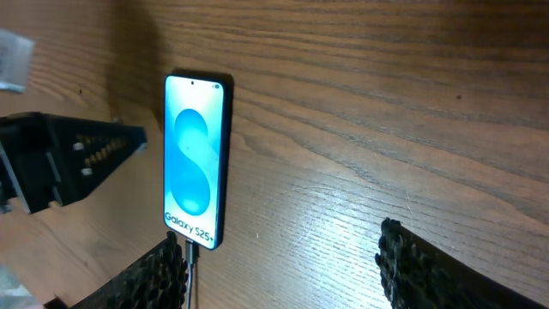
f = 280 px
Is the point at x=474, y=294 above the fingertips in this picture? No.
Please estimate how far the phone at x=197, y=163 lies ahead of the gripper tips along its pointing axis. Approx. 155 mm.
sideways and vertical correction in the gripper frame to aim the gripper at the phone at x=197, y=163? Left: 69 mm, down: 43 mm.
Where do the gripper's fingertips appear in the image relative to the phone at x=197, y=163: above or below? Below.
